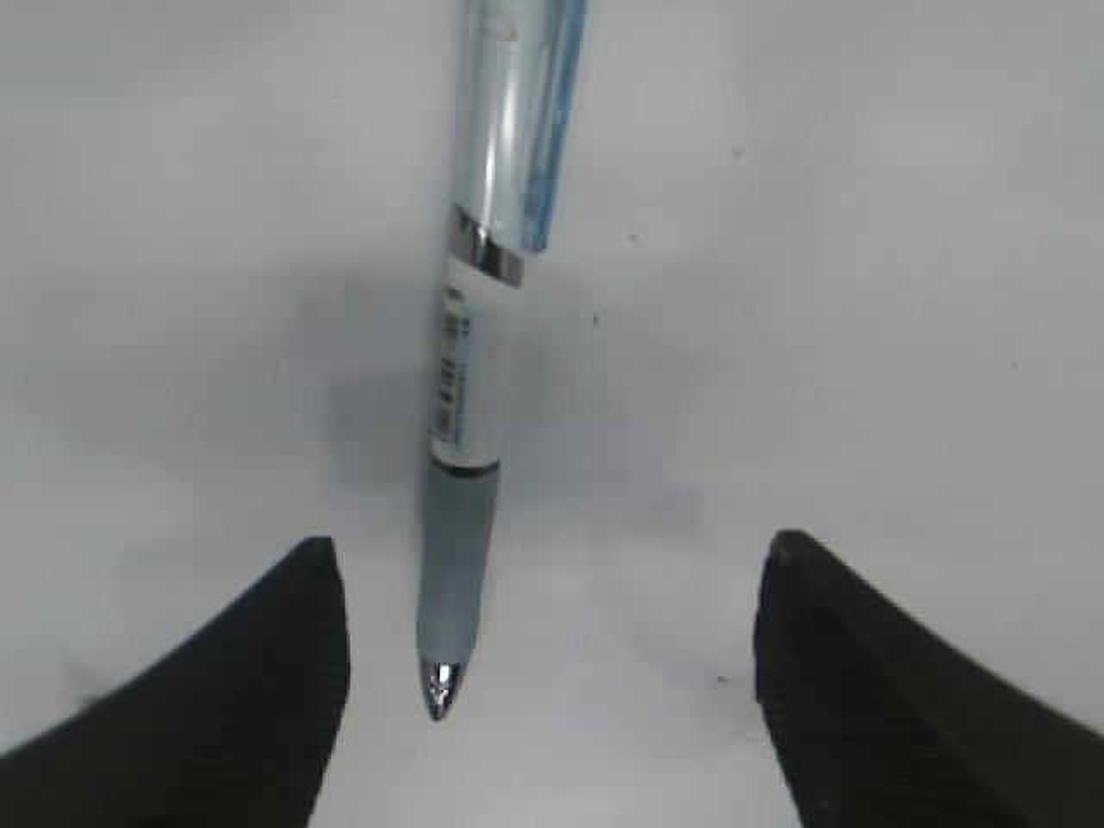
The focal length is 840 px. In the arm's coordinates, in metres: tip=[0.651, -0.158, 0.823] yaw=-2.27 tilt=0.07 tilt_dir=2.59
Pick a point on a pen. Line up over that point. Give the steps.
Pen: pixel (470, 397)
Where the gripper would land: (541, 433)
Gap right in the image ≈ -0.012 m
Gap up in the image ≈ 0.012 m
Image right, in the arm's axes = (cos(yaw), sin(yaw)) = (cos(-2.27), sin(-2.27)) = (-0.644, -0.765)
Image up, in the arm's axes = (-sin(yaw), cos(yaw)) = (0.765, -0.644)
Move = gap right × image right + gap up × image up = -0.012 × (-0.644, -0.765) + 0.012 × (0.765, -0.644) = (0.017, 0.001) m
New position = tip + move = (0.651, -0.158) + (0.017, 0.001) = (0.668, -0.157) m
Length of the move = √(0.017² + 0.001²) = 0.017 m
Already lined up (within 0.02 m)? 0.017 < 0.02, so yes
